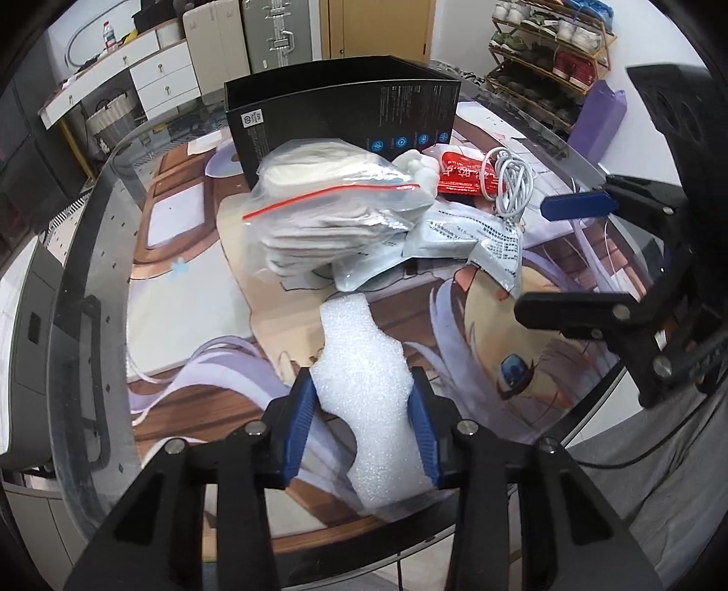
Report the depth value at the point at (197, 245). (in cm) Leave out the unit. 16.7
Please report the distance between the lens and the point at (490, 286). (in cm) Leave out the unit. 15.5
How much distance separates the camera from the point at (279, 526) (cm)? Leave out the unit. 9.2
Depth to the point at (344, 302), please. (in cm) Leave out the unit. 13.0
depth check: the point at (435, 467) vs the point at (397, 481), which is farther point at (397, 481)
